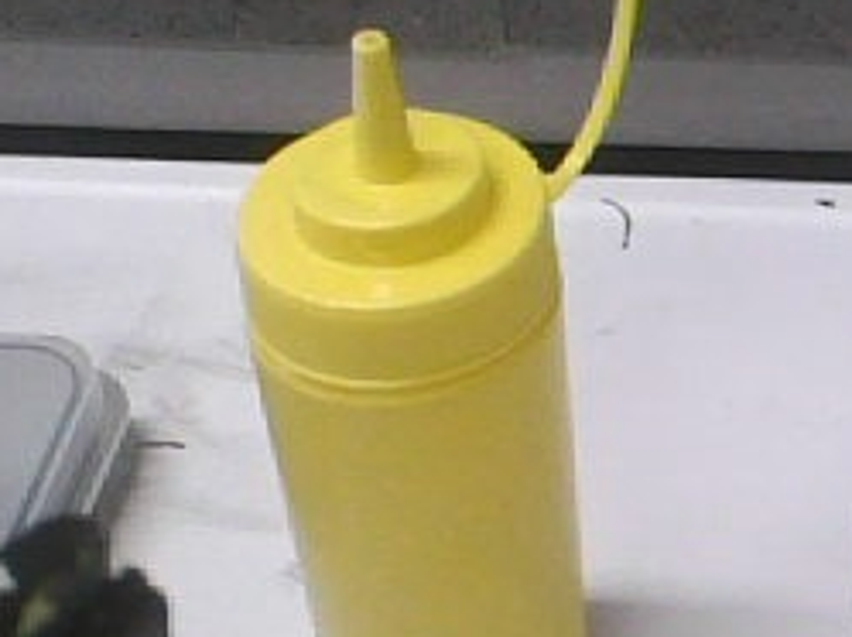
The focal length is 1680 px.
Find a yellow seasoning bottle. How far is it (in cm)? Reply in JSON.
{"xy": [391, 234], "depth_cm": 30.6}
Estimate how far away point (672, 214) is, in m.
0.57
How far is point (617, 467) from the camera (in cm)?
48.6
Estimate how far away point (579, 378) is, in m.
0.51
